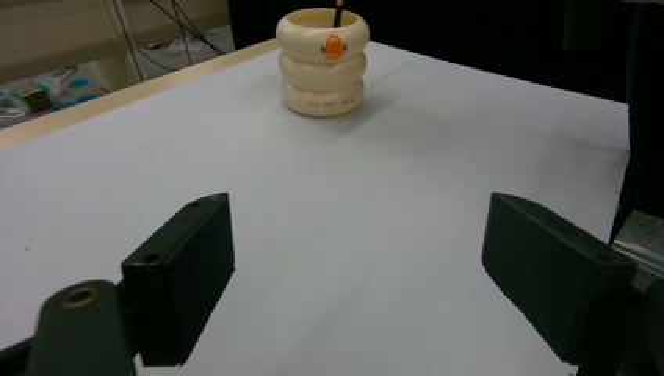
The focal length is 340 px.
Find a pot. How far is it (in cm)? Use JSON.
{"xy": [323, 63], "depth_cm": 35.6}
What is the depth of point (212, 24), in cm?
170.8
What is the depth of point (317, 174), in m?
0.324
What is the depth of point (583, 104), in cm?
44.8
